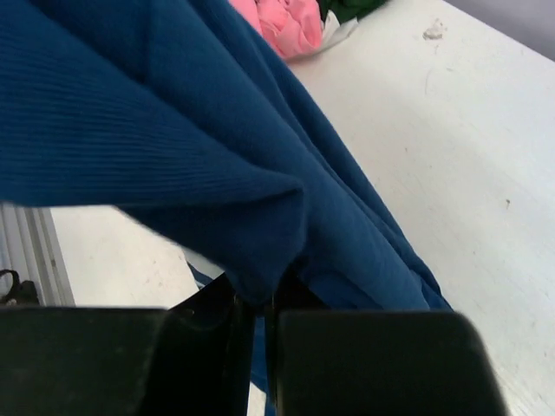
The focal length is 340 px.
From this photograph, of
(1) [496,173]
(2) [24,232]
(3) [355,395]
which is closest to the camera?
(3) [355,395]

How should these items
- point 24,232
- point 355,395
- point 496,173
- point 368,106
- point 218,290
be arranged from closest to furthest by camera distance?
point 355,395, point 218,290, point 496,173, point 368,106, point 24,232

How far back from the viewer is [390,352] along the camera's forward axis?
0.032 metres

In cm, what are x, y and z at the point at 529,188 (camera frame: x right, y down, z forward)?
(27.3, -2.7, 36.4)

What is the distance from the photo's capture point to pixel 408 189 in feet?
1.328

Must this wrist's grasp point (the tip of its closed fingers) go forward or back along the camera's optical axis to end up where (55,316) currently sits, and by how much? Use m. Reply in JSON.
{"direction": "back", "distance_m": 0.115}

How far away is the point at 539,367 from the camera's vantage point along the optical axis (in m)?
0.306

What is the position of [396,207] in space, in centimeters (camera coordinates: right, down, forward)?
(14.1, -0.7, 40.2)

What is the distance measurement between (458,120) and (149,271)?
0.454 metres

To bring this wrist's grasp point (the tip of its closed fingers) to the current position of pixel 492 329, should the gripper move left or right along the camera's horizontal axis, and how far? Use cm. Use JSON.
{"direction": "right", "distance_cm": 21.6}

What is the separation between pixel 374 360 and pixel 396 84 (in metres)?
0.498

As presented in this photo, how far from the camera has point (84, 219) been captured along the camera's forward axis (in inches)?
21.85

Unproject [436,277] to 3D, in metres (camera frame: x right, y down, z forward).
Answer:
(0.169, 0.069, 0.358)

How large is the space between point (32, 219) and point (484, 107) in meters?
0.731

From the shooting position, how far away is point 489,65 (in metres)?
0.433

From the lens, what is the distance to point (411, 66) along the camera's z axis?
468mm

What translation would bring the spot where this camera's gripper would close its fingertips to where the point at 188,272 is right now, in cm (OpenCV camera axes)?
(-11.4, 6.3, 30.7)

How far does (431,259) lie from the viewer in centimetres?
36.8

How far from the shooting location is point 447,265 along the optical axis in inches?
14.21

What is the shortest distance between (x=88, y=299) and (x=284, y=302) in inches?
19.82

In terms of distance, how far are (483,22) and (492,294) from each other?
0.377 m

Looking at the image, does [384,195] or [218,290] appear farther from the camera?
[384,195]

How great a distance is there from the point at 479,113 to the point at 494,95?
0.099 feet

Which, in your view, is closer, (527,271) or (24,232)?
(527,271)

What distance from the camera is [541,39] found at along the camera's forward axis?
0.419 meters

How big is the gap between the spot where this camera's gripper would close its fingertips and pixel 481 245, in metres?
0.306
